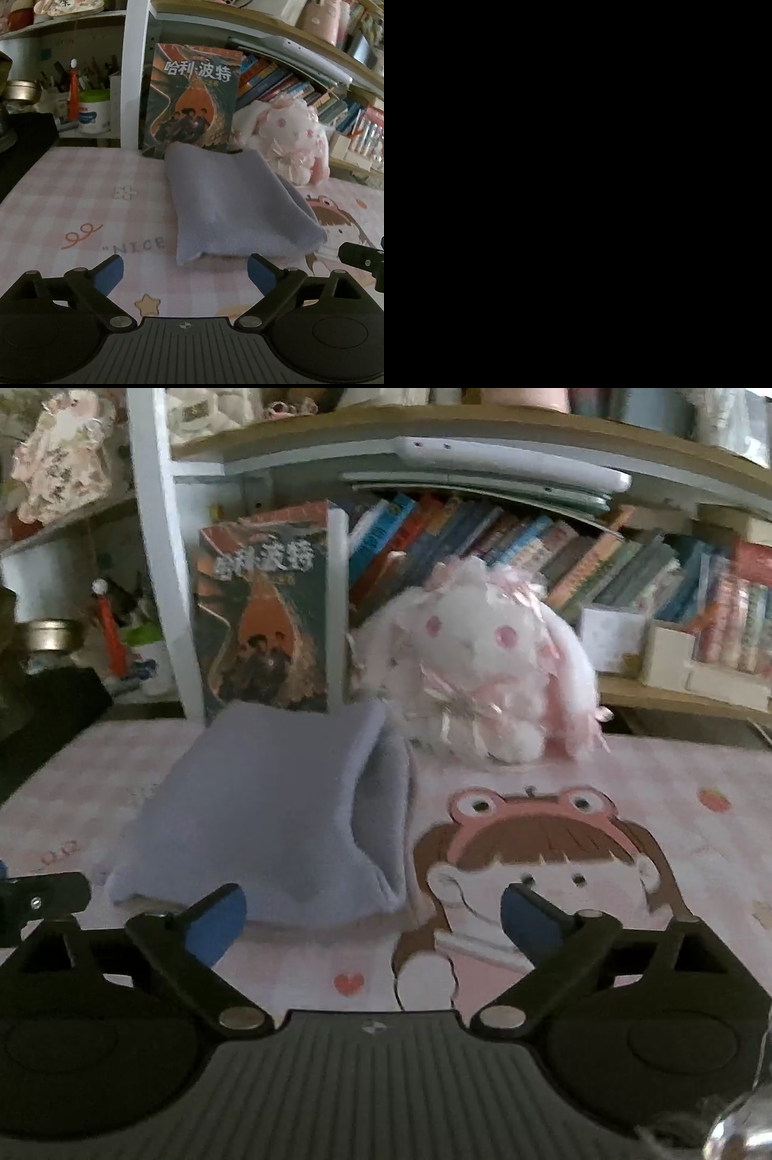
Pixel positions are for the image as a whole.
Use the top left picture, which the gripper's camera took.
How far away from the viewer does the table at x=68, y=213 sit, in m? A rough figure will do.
Around 0.27 metres.
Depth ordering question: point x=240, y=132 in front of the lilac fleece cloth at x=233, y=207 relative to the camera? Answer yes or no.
no
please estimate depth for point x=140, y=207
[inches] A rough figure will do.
Looks like 12 inches.
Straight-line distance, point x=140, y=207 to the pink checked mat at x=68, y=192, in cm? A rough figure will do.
It comes to 12 centimetres.
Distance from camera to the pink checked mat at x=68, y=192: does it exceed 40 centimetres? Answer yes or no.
no
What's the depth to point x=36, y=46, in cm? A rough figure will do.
It's roughly 47 centimetres from the lens.
